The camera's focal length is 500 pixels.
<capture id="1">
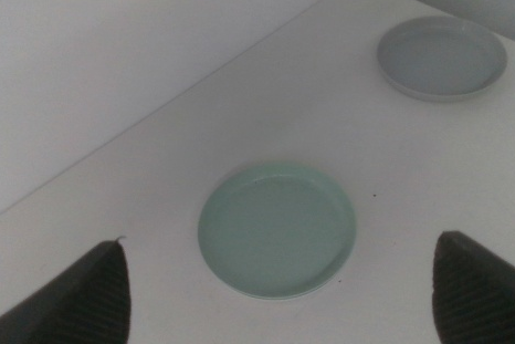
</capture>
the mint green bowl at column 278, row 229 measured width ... 18.0 cm
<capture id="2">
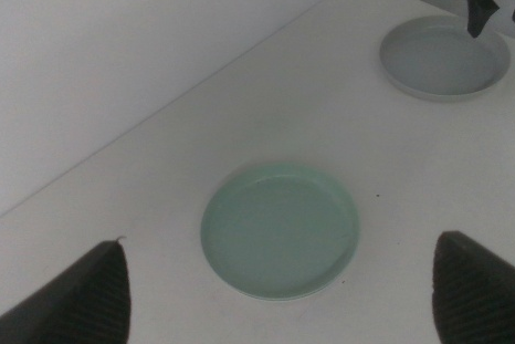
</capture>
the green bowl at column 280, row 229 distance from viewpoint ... 60.1 cm
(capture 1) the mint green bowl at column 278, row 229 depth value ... 60.2 cm
